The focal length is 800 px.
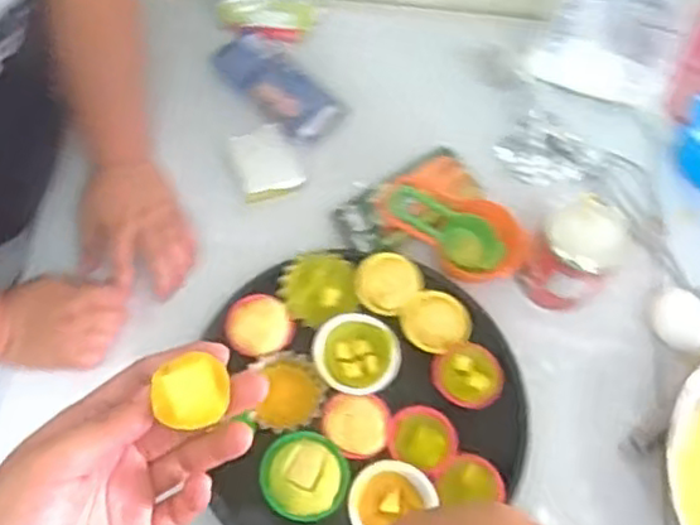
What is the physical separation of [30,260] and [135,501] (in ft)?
1.453

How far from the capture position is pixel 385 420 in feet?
2.203

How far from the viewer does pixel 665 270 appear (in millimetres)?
752

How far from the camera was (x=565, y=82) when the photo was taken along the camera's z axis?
0.793m

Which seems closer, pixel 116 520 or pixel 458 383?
pixel 116 520

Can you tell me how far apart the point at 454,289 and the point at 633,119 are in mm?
243

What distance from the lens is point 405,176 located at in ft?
2.484

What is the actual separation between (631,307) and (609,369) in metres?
0.059

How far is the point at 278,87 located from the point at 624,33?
1.067 ft

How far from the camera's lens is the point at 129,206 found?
2.357 ft

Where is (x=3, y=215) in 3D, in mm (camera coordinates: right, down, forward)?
(-308, -42, 684)

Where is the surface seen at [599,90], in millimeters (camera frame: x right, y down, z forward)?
(237, -165, 790)

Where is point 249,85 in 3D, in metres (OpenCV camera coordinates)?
(-0.100, -0.175, 0.781)

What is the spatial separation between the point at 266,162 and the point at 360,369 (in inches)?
8.65

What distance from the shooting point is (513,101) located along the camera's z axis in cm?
79.6

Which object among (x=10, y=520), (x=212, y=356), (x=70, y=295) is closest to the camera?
(x=10, y=520)

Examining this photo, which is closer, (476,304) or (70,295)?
(70,295)

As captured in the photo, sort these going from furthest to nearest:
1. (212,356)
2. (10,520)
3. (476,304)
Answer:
(476,304) > (212,356) > (10,520)

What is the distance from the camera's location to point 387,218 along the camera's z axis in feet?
2.435

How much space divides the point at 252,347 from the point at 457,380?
178mm

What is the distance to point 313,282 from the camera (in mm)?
718

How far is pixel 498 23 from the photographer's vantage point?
80.6cm

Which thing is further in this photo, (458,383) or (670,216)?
(670,216)
